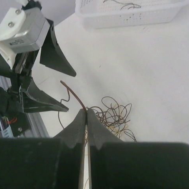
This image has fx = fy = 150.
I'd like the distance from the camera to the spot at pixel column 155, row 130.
44.8 cm.
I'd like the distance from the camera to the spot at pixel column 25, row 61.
20.1 cm.
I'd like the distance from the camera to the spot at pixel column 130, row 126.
46.6 cm.
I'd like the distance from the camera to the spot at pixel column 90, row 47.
58.4 cm.
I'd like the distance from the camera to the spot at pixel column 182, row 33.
51.6 cm.
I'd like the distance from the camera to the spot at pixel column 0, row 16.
58.1 cm.
